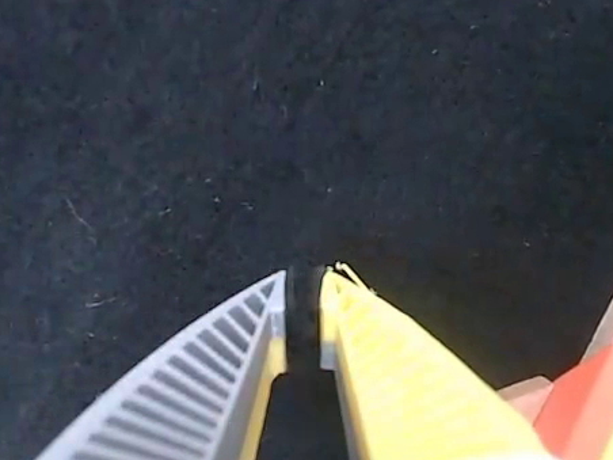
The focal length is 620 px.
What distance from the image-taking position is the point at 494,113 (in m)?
0.147

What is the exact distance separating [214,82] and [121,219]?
37 mm

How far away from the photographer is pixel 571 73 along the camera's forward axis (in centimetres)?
14.9

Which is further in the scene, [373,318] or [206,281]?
[206,281]

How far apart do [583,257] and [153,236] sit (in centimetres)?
10.5

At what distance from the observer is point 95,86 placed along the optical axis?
13.6 centimetres

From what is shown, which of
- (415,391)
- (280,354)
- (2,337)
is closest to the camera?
(415,391)

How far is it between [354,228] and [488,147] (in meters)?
0.038

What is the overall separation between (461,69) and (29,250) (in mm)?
107

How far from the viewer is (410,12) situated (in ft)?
0.465

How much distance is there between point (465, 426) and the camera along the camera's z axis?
3.44 inches

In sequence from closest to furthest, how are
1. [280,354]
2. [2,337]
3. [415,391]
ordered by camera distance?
1. [415,391]
2. [280,354]
3. [2,337]

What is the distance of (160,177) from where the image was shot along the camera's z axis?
13.9cm

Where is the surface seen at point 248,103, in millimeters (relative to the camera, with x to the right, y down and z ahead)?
(-13, -29, 140)

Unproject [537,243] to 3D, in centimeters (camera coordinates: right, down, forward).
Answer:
(5.7, 0.3, 15.2)

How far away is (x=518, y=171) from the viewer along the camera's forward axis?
0.491ft

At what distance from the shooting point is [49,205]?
0.138 meters

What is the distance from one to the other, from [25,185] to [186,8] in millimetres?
52

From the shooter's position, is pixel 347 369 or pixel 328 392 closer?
pixel 347 369

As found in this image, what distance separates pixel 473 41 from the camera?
14.4 cm

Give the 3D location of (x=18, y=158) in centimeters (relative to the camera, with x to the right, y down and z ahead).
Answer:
(-6.3, -1.6, 13.6)

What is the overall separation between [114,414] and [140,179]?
6.2cm
